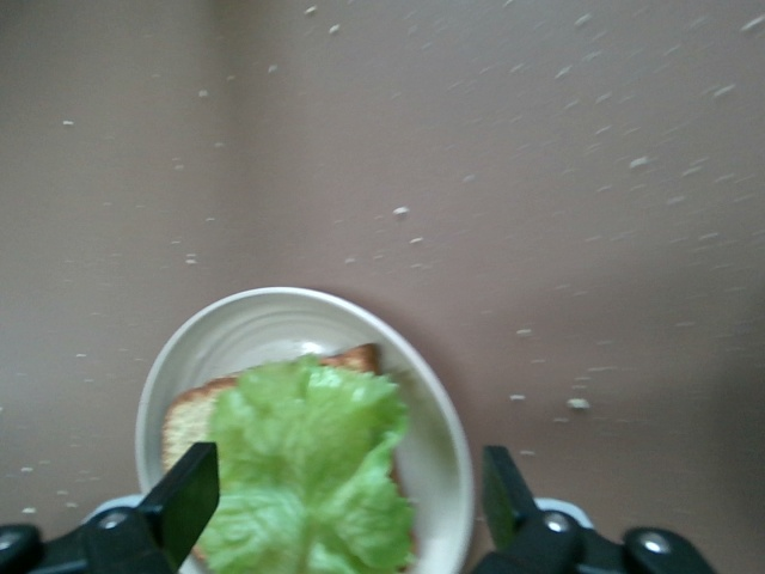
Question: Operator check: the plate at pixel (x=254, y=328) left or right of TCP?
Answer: The plate is positioned to the gripper's left.

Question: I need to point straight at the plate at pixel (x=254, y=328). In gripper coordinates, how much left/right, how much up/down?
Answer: The sideways and vertical offset from the gripper's axis to the plate at pixel (x=254, y=328) is 63 mm left and 26 mm up.

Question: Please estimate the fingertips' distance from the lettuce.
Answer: Straight-line range from the fingertips to the lettuce: 66 mm.

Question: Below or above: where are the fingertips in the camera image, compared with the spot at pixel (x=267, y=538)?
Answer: In the camera image, the fingertips are above the spot at pixel (x=267, y=538).

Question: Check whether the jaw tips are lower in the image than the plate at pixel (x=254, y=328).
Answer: Yes.

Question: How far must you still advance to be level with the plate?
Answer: The along-axis distance from the fingertips to the plate works out to 104 mm.

